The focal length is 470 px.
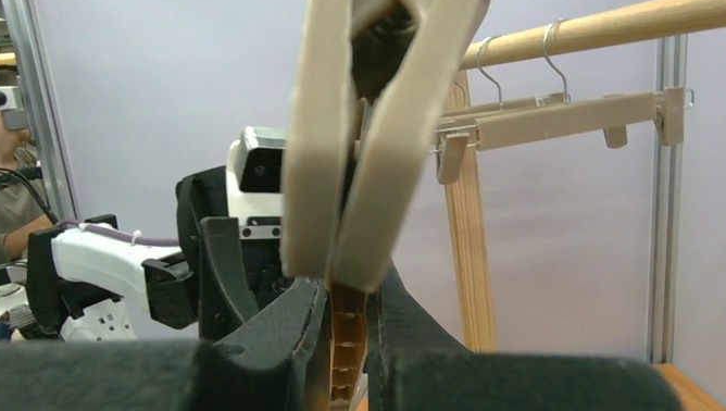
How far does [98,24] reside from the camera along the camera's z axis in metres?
0.74

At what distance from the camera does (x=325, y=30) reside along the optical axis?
7.4cm

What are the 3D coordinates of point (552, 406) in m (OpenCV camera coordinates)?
(0.013, 0.013, 0.031)

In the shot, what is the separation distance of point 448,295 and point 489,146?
481 millimetres

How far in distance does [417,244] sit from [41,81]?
67.2cm

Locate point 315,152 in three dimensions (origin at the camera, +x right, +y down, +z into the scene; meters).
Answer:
(-0.007, -0.008, 0.073)

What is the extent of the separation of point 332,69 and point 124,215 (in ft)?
2.77

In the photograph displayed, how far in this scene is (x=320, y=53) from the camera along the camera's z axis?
2.91 inches

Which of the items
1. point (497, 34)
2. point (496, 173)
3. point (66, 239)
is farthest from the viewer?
point (496, 173)

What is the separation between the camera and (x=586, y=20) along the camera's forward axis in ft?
1.25

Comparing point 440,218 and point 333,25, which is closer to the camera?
point 333,25

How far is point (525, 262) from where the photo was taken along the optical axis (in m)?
0.83

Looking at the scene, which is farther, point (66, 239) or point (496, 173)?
point (496, 173)

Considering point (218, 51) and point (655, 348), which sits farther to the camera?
point (655, 348)

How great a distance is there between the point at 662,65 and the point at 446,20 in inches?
33.13

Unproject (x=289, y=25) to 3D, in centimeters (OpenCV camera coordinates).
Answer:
(-11.5, -28.5, 73.8)

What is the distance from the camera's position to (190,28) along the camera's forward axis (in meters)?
0.74

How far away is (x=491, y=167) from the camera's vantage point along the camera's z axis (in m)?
0.79

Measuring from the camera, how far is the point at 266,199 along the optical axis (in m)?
0.32

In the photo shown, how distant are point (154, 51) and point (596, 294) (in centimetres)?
86.9

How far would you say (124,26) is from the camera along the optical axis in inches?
29.25

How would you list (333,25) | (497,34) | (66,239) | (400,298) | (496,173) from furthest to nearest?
(496,173)
(497,34)
(66,239)
(400,298)
(333,25)

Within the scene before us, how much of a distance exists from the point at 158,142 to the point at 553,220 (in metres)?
0.69
